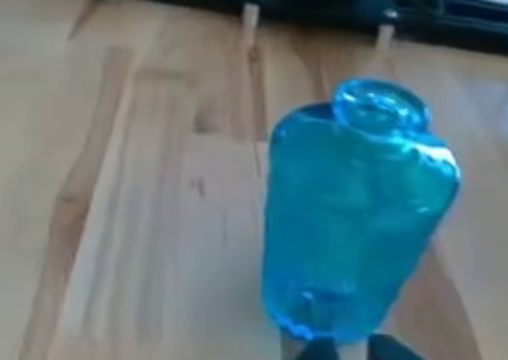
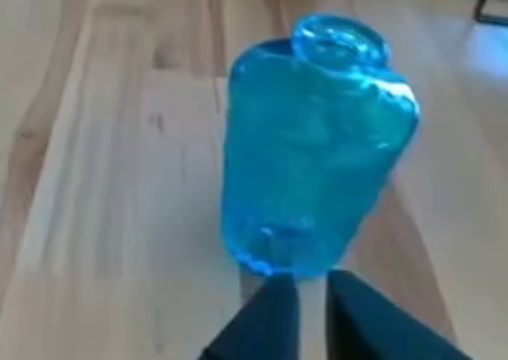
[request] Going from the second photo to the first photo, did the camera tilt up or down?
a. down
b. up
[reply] b
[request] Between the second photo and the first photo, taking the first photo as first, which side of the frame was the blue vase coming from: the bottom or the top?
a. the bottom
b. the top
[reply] a
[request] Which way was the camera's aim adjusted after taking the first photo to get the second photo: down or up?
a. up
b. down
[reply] b
